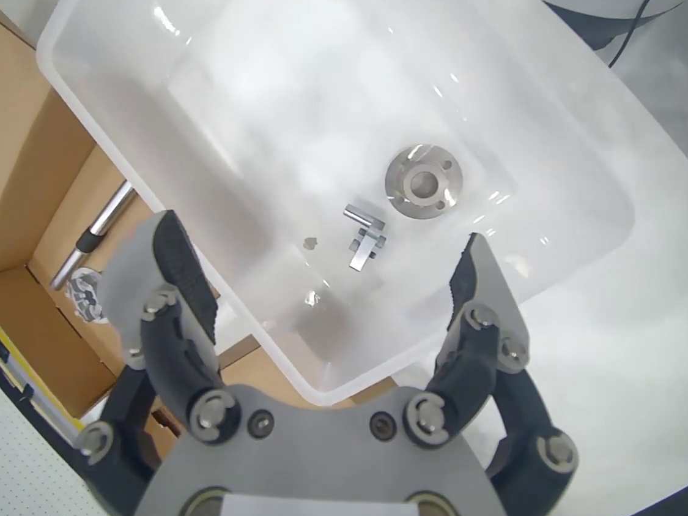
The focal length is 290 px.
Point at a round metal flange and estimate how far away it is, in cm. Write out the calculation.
Pixel: (425, 175)
Edges: (385, 181), (462, 181)
Size in pixels = 462 − 385 = 77 px
Physical size ≈ 5.6 cm
Distance = focal length × physical size ÷ size in pixels = 290 × 5.6 ÷ 77 = 21.1 cm
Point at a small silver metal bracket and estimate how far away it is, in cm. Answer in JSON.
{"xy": [370, 239], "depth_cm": 24.0}
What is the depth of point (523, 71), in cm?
18.5
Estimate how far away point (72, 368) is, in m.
0.353
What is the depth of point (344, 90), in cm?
22.1
